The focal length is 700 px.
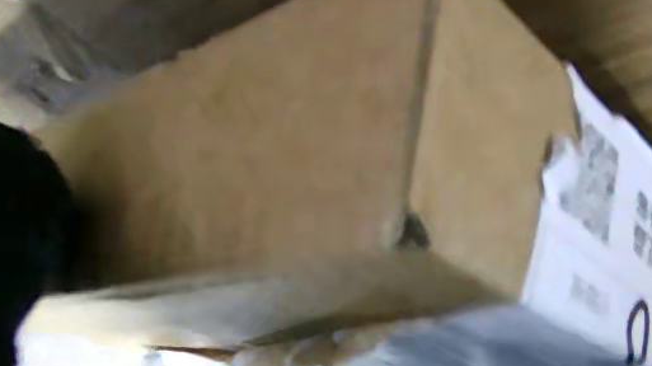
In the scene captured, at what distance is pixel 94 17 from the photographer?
119 mm

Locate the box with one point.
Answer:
[324, 146]

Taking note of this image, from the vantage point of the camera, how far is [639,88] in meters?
0.10

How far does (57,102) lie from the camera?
0.15 meters

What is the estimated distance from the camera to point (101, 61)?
129 mm
